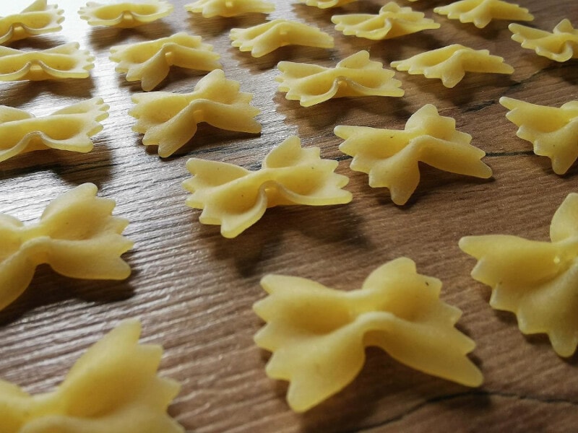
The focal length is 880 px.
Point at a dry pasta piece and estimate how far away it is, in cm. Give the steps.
Pixel: (357, 324)
Endpoints: (255, 335), (467, 337)
Span in pixels = sqrt((467 - 255)^2 + (337 - 335)^2) = 212 px
Real span: about 3.5 cm
Depth = focal length * real span / span in pixels = 880 * 3.5 / 212 = 14.5 cm
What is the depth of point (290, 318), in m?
0.146
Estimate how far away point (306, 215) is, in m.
0.175
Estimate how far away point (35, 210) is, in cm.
17.8
